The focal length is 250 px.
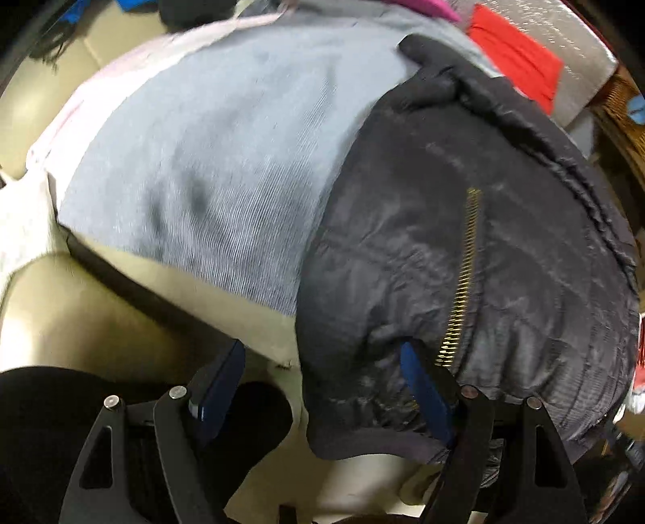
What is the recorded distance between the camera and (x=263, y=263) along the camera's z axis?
12.1cm

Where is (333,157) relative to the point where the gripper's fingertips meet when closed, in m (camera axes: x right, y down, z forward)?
(0.007, -0.105, 0.004)

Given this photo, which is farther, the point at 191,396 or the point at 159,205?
the point at 159,205

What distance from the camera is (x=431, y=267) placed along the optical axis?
0.108 metres

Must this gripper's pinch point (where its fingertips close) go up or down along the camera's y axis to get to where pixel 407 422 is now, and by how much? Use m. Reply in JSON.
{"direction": "down", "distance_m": 0.039}

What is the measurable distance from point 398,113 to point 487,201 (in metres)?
0.074

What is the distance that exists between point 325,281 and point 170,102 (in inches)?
7.94

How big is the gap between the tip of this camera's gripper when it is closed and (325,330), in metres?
0.021

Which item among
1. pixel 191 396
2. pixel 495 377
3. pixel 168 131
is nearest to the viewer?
pixel 191 396

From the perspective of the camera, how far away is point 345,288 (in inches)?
4.32

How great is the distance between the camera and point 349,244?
10.9cm

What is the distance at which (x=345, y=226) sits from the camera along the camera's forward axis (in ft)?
0.356

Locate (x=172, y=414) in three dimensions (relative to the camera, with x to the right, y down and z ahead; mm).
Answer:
(-46, 42, 57)

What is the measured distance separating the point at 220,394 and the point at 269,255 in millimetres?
70

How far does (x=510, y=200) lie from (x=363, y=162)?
0.342 ft

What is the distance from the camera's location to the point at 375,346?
0.357ft

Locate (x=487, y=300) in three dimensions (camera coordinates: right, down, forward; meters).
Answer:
(0.086, 0.012, 0.107)

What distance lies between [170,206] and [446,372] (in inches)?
6.26

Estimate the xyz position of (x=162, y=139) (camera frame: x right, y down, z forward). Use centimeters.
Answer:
(-11.1, -9.5, 12.6)

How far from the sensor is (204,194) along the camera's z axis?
0.123 meters

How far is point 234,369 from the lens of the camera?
0.302 ft

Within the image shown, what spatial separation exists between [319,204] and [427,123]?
9.1cm

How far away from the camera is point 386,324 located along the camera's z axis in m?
0.109

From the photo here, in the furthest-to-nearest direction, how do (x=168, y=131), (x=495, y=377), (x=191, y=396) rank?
(x=168, y=131) → (x=495, y=377) → (x=191, y=396)

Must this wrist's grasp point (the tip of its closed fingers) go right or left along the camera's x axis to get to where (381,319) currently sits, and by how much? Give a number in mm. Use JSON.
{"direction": "right", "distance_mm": 27}

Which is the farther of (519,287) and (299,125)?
(299,125)

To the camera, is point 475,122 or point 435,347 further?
point 475,122
